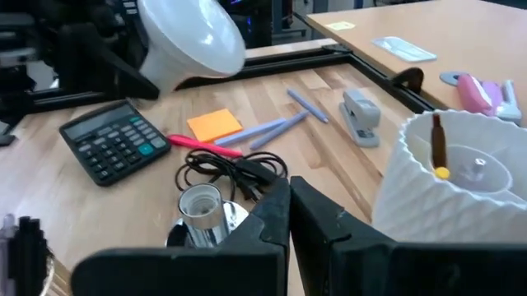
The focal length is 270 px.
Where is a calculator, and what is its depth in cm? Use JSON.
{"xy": [111, 141], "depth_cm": 41.0}
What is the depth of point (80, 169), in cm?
40.0
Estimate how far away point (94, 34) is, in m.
0.21
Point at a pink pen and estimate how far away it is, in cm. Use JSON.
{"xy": [206, 147], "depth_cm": 41.6}
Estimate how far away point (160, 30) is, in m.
0.20
